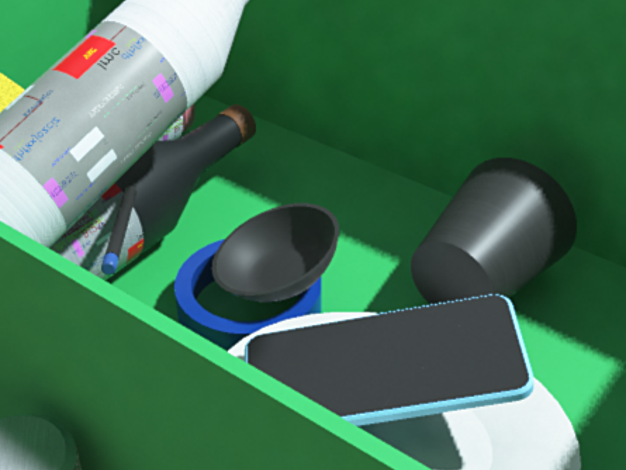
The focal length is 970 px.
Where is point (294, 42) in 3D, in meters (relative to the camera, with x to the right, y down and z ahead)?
(-0.015, -0.154, 0.778)

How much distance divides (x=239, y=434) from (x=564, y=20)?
0.399m

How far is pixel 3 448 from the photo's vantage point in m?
0.403

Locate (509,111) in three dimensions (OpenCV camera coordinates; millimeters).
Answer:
(137, -86, 687)

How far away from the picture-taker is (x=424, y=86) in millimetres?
722

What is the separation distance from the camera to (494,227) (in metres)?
0.612

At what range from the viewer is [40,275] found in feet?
1.221

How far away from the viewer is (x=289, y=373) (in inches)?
21.26

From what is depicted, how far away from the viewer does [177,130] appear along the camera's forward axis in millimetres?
777

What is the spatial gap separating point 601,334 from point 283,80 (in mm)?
330

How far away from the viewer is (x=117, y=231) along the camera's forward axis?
56.6 centimetres

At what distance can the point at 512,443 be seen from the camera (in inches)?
21.59

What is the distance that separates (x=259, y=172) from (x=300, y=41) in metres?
0.109

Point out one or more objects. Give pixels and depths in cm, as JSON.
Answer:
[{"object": "pen", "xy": [118, 231], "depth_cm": 56.7}, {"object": "cup", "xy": [495, 234], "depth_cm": 60.9}, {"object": "bottle", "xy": [111, 94], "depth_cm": 55.6}]
